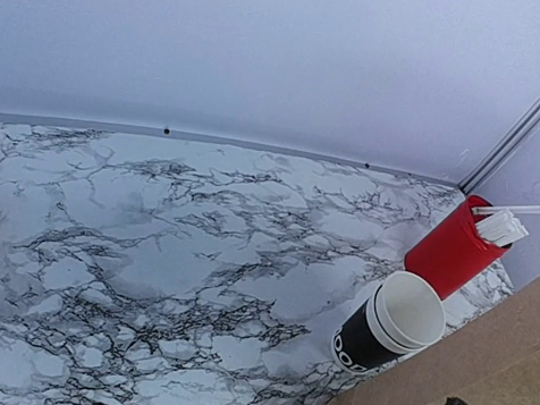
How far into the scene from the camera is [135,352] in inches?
13.75

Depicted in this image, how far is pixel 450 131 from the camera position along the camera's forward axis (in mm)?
760

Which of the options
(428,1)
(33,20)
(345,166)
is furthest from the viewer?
(345,166)

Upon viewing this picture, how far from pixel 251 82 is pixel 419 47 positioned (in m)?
0.291

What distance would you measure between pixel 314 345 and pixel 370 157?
456mm

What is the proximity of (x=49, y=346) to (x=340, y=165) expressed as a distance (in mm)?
572

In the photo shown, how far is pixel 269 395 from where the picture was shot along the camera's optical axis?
37.4 centimetres

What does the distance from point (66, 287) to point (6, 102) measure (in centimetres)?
33.4

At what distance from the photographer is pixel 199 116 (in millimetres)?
608

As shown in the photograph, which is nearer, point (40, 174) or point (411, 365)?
point (411, 365)

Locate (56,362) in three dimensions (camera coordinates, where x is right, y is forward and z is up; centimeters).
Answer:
(-20.7, 30.7, -15.0)

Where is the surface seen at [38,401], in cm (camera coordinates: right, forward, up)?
(-21.5, 27.5, -17.9)

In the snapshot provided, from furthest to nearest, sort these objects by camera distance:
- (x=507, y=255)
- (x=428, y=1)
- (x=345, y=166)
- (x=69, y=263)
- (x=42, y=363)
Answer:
1. (x=507, y=255)
2. (x=345, y=166)
3. (x=428, y=1)
4. (x=69, y=263)
5. (x=42, y=363)

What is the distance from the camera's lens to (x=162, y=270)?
424 mm

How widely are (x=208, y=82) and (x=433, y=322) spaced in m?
0.454

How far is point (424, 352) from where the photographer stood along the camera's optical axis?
0.276 meters

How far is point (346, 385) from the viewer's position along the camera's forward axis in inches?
16.33

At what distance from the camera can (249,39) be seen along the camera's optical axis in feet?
1.710

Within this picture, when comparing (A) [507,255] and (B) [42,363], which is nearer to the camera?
(B) [42,363]

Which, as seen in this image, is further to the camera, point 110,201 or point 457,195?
point 457,195

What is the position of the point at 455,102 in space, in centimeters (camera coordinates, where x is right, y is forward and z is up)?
(37.3, 69.7, 20.6)

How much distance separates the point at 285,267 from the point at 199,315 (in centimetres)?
14.2

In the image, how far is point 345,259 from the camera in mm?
556
